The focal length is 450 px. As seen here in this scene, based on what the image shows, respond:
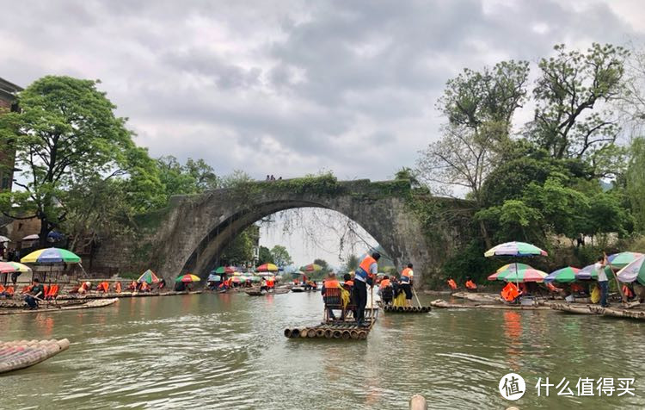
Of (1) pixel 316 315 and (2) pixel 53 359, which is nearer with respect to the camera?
(2) pixel 53 359

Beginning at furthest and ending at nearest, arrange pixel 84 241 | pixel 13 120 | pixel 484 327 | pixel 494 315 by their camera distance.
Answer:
pixel 84 241
pixel 13 120
pixel 494 315
pixel 484 327

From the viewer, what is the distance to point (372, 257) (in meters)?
8.43

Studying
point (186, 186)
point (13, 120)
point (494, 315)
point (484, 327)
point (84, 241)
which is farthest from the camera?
point (186, 186)

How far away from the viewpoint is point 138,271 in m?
27.4

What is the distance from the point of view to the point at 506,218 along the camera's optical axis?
59.8ft

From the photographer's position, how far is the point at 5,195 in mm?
23125

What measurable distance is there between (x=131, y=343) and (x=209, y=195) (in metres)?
19.6

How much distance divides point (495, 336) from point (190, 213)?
22.3 metres

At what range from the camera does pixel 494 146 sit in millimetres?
20797

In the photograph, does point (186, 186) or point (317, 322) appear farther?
point (186, 186)

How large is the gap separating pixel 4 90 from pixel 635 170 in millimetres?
35329

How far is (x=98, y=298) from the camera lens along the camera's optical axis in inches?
730

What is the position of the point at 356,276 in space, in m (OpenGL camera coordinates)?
(0.63, -1.31, -8.31)

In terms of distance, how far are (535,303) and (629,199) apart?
8.39 m

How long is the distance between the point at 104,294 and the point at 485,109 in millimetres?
22900

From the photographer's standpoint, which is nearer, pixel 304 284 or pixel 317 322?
pixel 317 322

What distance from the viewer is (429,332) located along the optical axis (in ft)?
28.3

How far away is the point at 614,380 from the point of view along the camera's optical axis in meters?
4.90

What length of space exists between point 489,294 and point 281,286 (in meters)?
18.1

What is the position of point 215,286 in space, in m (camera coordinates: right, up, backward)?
(-6.92, -5.25, -29.03)

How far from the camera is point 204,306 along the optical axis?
16.7 metres

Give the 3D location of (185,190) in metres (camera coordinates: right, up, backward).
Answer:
(-12.43, 1.29, -40.69)
